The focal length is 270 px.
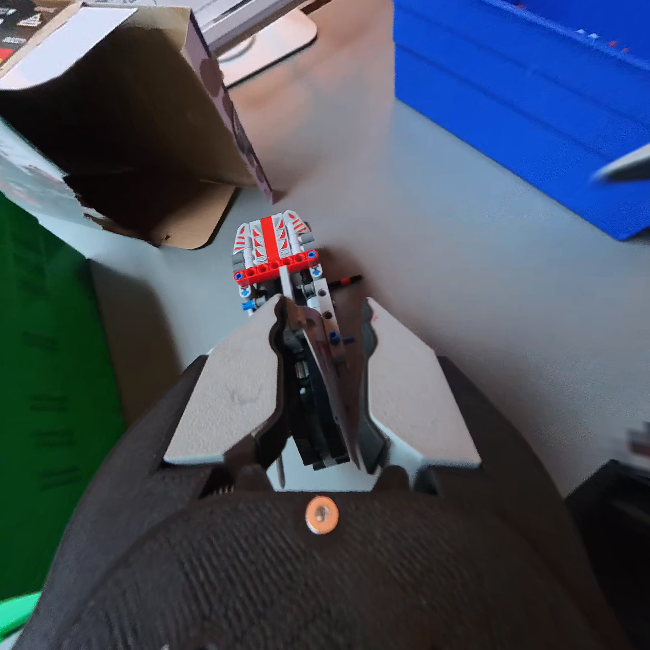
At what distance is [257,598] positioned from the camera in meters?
0.041

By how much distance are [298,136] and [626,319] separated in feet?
1.132

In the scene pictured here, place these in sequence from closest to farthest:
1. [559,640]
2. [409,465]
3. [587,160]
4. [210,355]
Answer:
[559,640] → [409,465] → [210,355] → [587,160]

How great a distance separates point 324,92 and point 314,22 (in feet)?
0.473

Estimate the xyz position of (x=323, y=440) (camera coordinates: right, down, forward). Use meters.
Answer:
(-0.001, 0.061, 0.144)

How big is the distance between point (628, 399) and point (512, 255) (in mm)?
128

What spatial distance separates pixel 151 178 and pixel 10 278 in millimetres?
187

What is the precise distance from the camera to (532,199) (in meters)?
0.244

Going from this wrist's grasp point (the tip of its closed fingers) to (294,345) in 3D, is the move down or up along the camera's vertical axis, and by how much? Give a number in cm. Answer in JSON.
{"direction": "down", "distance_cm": 2.6}

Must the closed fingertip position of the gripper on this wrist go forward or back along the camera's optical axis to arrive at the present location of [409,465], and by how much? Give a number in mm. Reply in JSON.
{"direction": "back", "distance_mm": 88}

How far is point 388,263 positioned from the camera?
0.243 m

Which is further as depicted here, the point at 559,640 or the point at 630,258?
the point at 630,258

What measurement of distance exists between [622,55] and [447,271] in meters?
0.146

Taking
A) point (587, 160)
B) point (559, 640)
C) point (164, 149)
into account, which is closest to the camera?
point (559, 640)

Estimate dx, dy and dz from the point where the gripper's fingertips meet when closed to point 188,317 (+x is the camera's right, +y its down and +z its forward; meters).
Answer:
(-0.126, 0.008, 0.100)

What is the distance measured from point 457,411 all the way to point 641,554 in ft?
0.774

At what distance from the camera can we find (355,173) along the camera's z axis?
0.280 meters

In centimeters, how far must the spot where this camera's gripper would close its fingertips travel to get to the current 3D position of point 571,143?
22.3

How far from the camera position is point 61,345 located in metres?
0.196

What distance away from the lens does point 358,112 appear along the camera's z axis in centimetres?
30.7

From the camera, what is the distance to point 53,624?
0.135 ft

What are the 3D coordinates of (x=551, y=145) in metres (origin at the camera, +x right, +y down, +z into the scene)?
(0.176, -0.140, 0.212)

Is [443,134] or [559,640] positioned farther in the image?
[443,134]

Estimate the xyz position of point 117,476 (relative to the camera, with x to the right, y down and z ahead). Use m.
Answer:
(-0.045, 0.033, 0.059)

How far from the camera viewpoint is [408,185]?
0.267 m

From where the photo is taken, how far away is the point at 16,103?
0.708 feet
